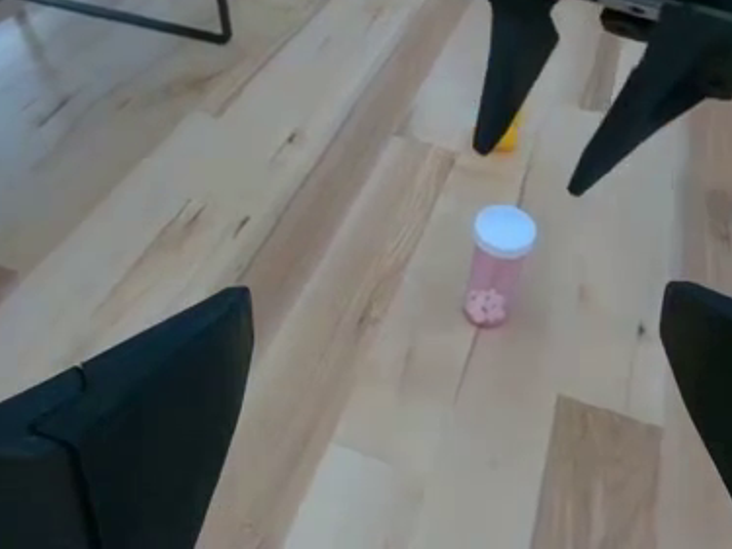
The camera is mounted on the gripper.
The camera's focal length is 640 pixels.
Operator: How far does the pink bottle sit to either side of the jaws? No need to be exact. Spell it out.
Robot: right: thirty-four millimetres
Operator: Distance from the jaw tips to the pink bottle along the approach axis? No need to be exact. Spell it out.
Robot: one hundred fifty-nine millimetres
